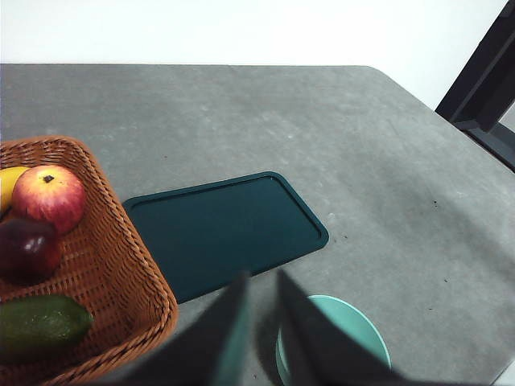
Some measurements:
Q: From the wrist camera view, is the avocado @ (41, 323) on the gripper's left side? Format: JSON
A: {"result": true}
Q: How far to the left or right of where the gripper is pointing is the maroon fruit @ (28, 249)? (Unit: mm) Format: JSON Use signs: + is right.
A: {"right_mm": -215}
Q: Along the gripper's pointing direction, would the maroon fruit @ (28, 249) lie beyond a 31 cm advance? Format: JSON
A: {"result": false}
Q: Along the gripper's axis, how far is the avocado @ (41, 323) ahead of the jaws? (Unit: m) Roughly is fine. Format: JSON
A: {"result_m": 0.13}
